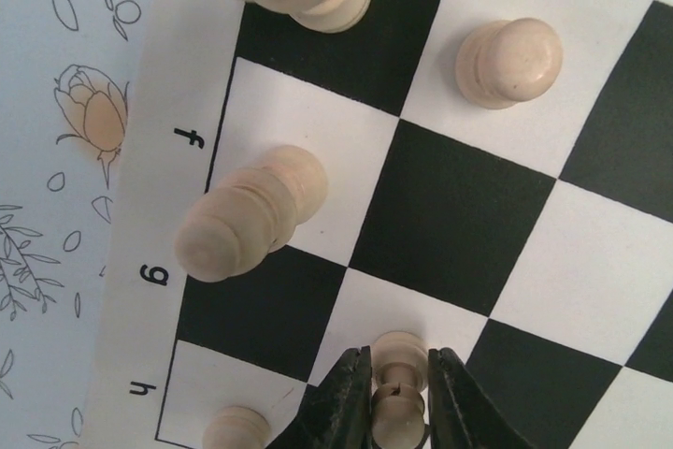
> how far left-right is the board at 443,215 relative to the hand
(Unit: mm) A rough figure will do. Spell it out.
Right by ten millimetres.
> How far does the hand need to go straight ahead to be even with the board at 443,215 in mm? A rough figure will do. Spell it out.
Thirteen millimetres.
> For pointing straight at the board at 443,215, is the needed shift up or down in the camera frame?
Up.
